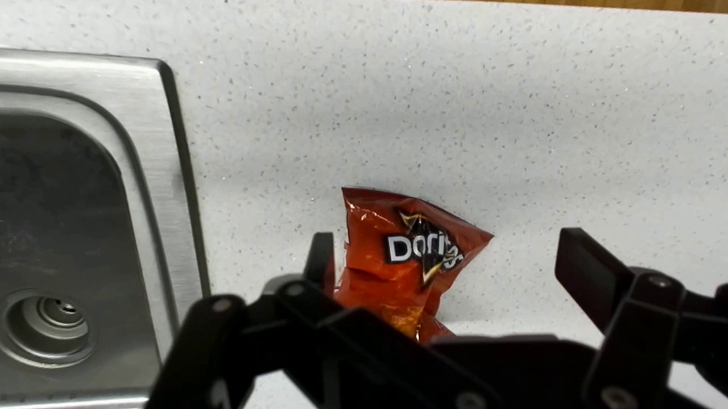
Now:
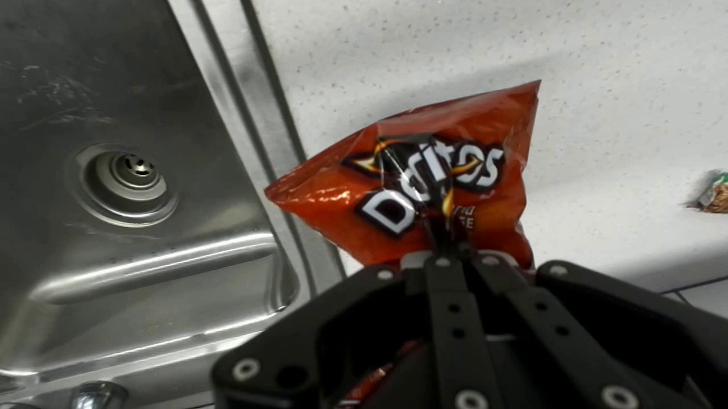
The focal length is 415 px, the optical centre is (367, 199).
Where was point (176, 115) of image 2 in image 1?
[119, 279]
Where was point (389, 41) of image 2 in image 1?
hidden
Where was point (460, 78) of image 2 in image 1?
hidden
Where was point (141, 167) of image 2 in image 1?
[69, 305]
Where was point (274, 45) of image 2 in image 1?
[214, 284]
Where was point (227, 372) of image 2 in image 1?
on the gripper
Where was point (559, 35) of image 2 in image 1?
[451, 311]
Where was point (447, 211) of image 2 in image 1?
moved
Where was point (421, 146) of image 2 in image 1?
moved
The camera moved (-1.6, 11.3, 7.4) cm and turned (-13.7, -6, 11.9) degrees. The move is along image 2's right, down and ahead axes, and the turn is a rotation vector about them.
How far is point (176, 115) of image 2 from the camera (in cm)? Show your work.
Same point in image 1: (119, 279)
Lens distortion: small
Corrected for the turn = (119, 279) rotated by (13.7, 6, -11.9) degrees = (190, 219)
Shift in y = 219 - 115 = 104 px
Pixels from centre = 219 - 199 = 20 px
Depth = (focal length × move down - pixels from centre × move ahead) / shift = (415 × 11.3 - 20 × 7.4) / 104 = (4689.5 - 148) / 104 = 4541.5 / 104 = 43.7 cm
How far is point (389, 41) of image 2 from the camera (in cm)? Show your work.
Same point in image 1: hidden, so can't triangulate
Depth by eye ≈ 29.5 cm
